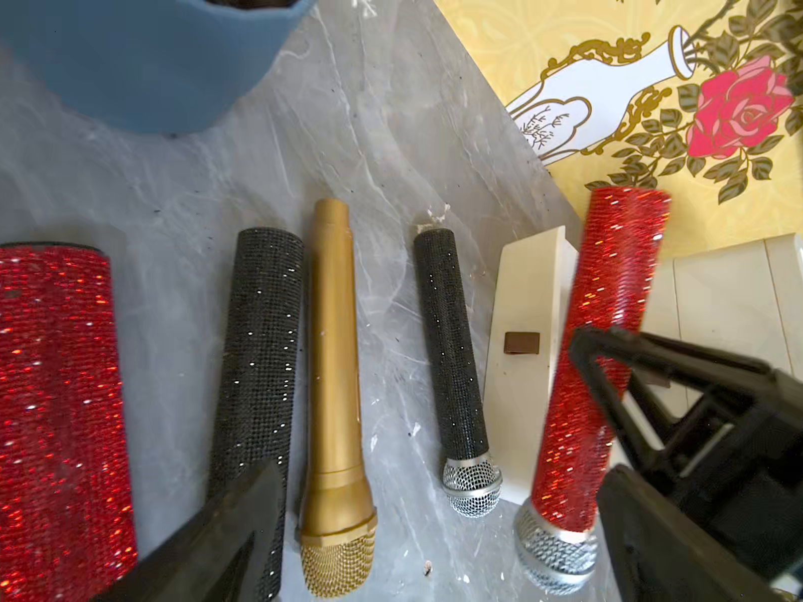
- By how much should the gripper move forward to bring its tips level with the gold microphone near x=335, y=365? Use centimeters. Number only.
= 11.7
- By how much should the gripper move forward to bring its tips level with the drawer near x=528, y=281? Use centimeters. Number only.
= 27.5
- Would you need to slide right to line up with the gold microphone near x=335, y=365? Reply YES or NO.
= NO.
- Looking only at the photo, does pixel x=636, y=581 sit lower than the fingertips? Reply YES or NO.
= YES.
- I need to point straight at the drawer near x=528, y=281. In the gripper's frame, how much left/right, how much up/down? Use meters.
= right: 0.105, down: 0.071
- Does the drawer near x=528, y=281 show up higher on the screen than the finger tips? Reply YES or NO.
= YES.
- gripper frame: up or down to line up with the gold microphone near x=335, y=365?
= down
